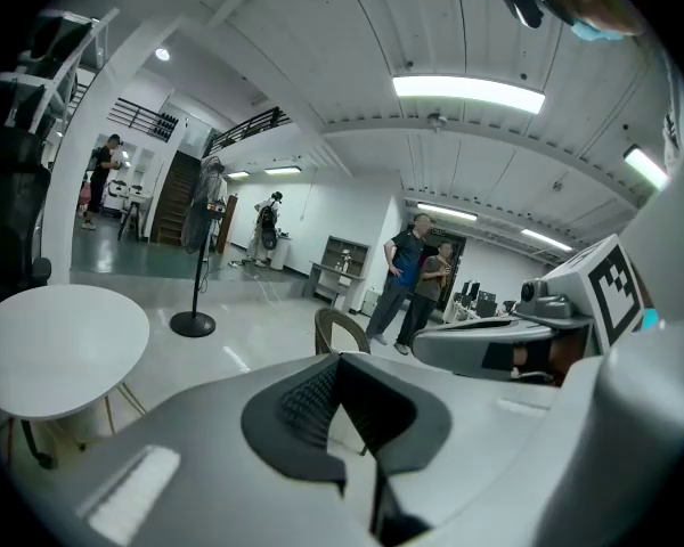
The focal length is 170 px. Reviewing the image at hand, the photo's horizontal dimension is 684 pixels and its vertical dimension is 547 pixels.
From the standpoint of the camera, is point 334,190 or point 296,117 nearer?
point 296,117

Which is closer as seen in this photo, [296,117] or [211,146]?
[296,117]

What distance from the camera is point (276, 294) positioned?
255.1cm

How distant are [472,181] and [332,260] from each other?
288.6cm

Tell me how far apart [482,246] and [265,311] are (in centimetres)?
496.8

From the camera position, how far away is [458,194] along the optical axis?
2.771 metres

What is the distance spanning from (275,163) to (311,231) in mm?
2139

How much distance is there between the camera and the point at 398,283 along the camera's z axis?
2.078m

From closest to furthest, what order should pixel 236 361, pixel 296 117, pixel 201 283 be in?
pixel 236 361
pixel 201 283
pixel 296 117

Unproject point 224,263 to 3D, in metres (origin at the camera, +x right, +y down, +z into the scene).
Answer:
(-1.895, -0.146, 2.435)

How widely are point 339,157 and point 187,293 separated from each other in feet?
9.834

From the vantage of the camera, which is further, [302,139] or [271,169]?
[271,169]

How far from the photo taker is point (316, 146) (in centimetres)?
264.5

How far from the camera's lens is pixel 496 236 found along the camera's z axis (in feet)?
11.042

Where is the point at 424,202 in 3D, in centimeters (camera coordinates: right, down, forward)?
(174.7, -149.9, 324.4)

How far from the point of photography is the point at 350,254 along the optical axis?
10.388 feet

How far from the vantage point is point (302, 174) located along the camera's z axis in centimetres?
382.9

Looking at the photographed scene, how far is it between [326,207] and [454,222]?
3164 mm

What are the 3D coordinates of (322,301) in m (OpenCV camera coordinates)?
(-0.384, 0.539, 3.256)

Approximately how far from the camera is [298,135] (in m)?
2.387

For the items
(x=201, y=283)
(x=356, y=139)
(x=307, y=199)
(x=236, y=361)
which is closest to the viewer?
(x=236, y=361)

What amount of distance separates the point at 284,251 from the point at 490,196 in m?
4.197

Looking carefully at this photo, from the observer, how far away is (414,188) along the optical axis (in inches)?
128.59
